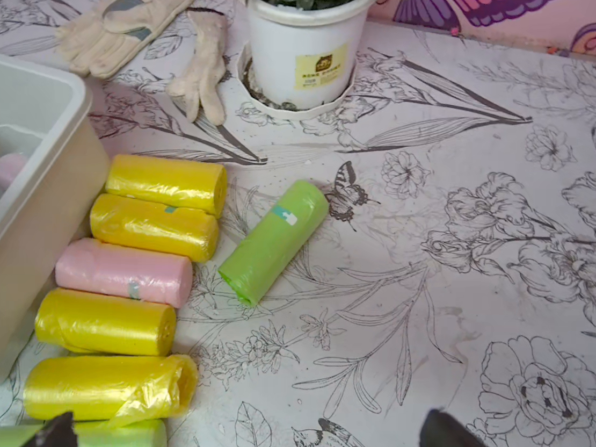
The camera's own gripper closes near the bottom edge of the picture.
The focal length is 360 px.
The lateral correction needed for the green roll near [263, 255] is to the right.
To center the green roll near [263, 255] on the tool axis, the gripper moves 1 centimeter right and 9 centimeters down.
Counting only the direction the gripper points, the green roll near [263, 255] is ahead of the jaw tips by 25 centimeters.
